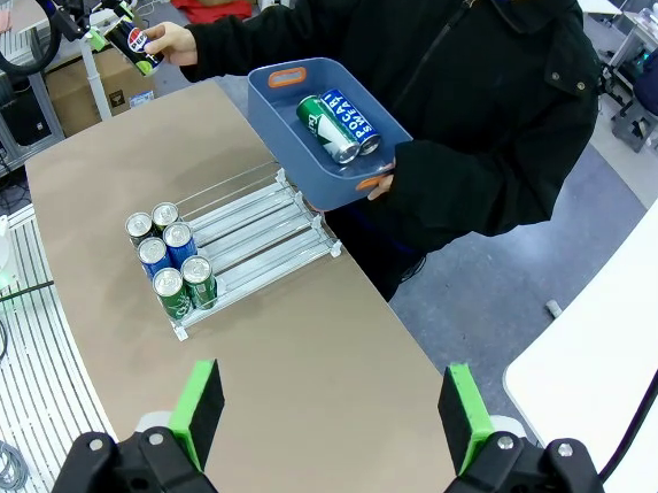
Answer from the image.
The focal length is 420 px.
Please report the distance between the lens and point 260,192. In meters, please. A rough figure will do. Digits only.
0.93
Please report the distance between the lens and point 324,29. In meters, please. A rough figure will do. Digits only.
0.77
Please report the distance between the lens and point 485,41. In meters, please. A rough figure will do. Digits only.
0.58
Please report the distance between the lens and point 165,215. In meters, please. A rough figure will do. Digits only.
0.73
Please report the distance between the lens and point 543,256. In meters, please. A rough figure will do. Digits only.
2.10
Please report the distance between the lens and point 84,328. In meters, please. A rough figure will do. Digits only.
0.72
